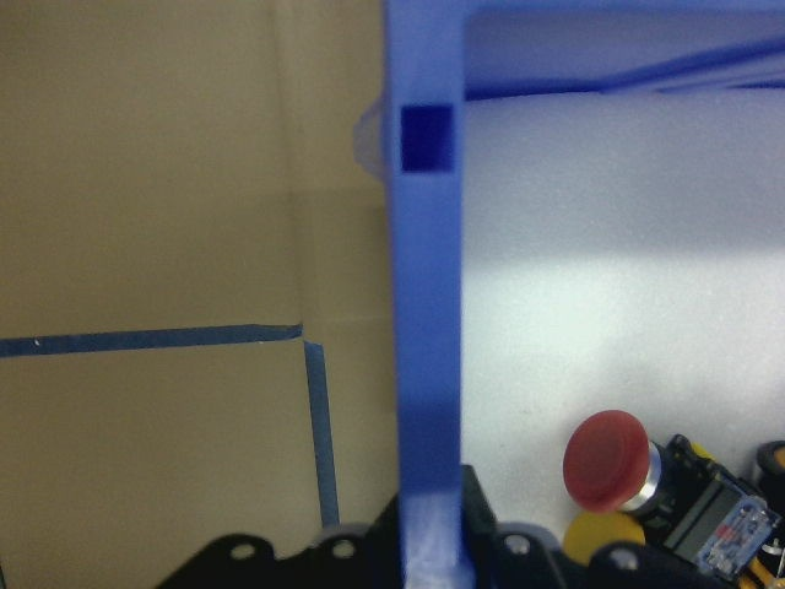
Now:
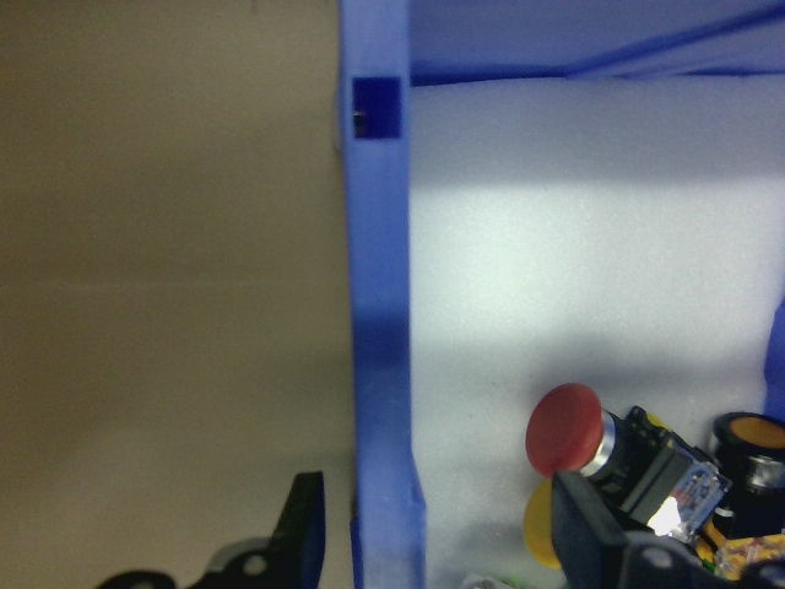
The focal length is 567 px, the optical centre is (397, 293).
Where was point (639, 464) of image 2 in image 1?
moved
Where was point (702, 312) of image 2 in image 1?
out of view
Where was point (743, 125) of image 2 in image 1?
out of view
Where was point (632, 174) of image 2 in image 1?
out of view
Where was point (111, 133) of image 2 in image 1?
out of view
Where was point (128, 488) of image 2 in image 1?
out of view
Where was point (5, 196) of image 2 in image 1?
out of view
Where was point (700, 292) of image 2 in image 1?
out of view
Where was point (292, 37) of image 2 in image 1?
out of view
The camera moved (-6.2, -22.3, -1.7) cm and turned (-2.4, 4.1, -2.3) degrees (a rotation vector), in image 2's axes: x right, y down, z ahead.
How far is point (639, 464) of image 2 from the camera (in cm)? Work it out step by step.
Match in image 1: it moved, so can't triangulate
Depth ≈ 22.0 cm
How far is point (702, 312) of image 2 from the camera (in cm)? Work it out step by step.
Match in image 1: out of view, so can't triangulate
Depth ≈ 24.6 cm
